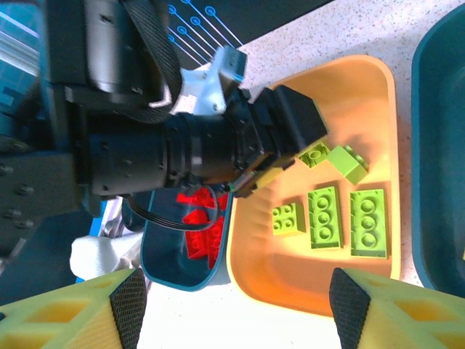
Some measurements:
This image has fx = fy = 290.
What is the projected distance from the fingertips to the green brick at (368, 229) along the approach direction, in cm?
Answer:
15 cm from the fingertips.
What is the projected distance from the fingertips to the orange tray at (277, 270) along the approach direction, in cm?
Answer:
17 cm from the fingertips.
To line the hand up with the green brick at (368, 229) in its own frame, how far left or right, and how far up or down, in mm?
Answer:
Shift 124 mm right and 87 mm down.
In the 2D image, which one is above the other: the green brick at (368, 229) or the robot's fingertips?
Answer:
The green brick at (368, 229) appears above the robot's fingertips in the 2D image.
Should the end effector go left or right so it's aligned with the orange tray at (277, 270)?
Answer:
The orange tray at (277, 270)? right.
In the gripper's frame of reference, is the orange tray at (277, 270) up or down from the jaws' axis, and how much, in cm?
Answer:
It's 17 cm down.
